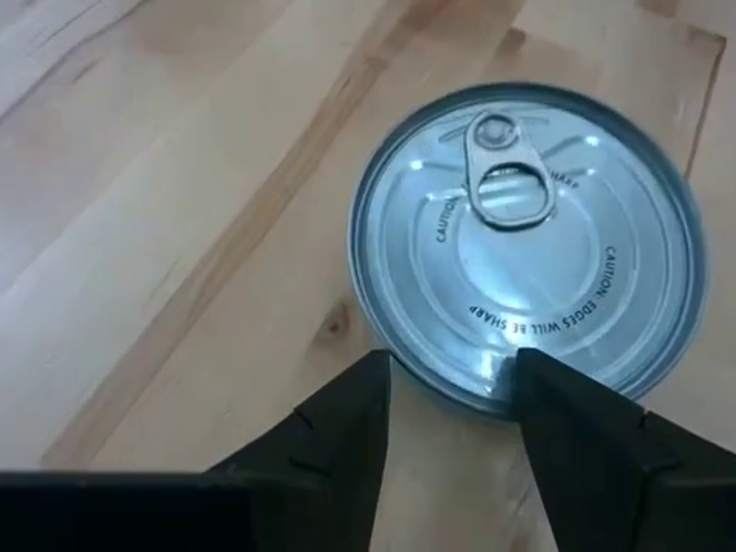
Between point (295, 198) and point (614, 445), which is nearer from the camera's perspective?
point (614, 445)

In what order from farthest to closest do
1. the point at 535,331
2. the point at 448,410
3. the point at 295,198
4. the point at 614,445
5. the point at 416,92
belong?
the point at 416,92
the point at 295,198
the point at 448,410
the point at 535,331
the point at 614,445

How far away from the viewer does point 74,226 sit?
0.163 metres

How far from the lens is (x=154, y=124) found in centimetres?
18.2

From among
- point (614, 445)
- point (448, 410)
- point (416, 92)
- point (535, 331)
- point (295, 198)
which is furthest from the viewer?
point (416, 92)

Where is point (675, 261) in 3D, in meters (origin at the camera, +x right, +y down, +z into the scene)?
(0.076, -0.004, 0.116)

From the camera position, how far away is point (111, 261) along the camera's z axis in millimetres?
157

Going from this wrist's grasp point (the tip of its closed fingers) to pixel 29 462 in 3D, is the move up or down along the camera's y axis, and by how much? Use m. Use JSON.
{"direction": "down", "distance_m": 0.027}

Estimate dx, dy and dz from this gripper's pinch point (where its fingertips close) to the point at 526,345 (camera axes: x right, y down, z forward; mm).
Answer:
(17, -4, 4)

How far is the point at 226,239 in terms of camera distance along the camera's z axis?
15.9 centimetres

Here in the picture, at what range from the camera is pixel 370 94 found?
18.7 cm

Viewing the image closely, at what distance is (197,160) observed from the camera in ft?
0.571

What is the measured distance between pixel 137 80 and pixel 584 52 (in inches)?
6.88

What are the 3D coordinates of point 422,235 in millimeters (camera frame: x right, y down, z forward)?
(14, -10, 122)

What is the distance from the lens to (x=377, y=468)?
0.086m

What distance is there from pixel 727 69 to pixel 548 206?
0.143 metres

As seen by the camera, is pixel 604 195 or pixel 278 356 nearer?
pixel 604 195

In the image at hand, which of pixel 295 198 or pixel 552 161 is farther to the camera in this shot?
pixel 295 198

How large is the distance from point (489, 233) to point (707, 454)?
0.072m

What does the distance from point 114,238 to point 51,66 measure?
8.5 centimetres

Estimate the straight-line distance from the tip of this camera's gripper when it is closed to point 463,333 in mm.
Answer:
10

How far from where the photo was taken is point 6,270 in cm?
15.6

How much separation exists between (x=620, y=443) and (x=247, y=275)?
117 mm

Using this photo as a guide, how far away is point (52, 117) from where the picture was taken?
0.602 ft

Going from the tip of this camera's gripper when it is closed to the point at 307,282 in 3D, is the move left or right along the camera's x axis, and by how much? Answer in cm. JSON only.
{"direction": "left", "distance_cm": 3.8}

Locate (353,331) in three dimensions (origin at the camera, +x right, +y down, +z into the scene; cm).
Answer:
(-0.4, 1.6, 14.4)
